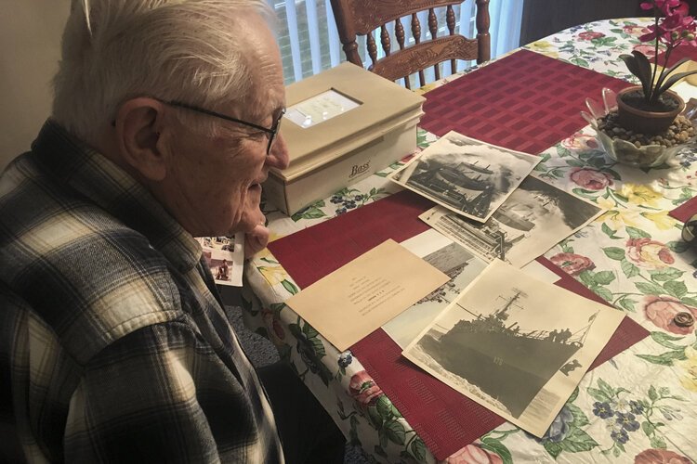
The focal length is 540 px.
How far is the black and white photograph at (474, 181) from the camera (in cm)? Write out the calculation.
Opposite edges: (390, 179), (540, 158)
Actual span ~ 29.7 cm
Span in pixels = sqrt((540 - 390)**2 + (179 - 158)**2) = 151 px
Depth = focal length * actual span / span in pixels = 540 * 29.7 / 151 = 106.2 cm
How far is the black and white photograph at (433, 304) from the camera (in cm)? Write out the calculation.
Opposite edges: (381, 329), (464, 247)
Actual span ~ 18.5 cm
Span in pixels = sqrt((464 - 381)**2 + (329 - 247)**2) = 117 px
Depth = focal length * actual span / span in pixels = 540 * 18.5 / 117 = 85.4 cm
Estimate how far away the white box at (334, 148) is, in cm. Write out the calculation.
Opposite edges: (263, 185), (423, 104)
Actual span ~ 35.0 cm
Span in pixels = sqrt((423 - 263)**2 + (185 - 104)**2) = 179 px
Depth = focal length * actual span / span in pixels = 540 * 35.0 / 179 = 105.6 cm
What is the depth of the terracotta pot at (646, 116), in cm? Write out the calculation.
Opposite edges: (616, 106), (685, 106)
Actual span ~ 12.8 cm
Span in pixels = 685 - 616 = 69 px
Depth = focal length * actual span / span in pixels = 540 * 12.8 / 69 = 100.2 cm
